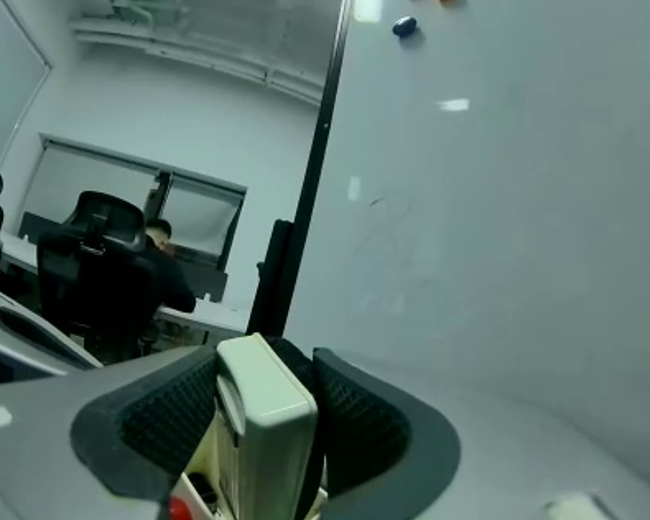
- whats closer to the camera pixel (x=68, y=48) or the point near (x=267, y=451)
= point near (x=267, y=451)
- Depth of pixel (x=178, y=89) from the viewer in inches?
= 67.8
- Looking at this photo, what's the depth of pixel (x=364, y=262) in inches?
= 7.8
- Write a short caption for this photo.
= Gripper holding a pale object in an office
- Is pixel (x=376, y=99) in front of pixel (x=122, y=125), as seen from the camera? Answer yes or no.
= yes
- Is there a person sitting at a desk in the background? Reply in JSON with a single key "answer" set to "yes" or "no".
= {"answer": "yes"}
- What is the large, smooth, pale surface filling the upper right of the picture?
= A whiteboard
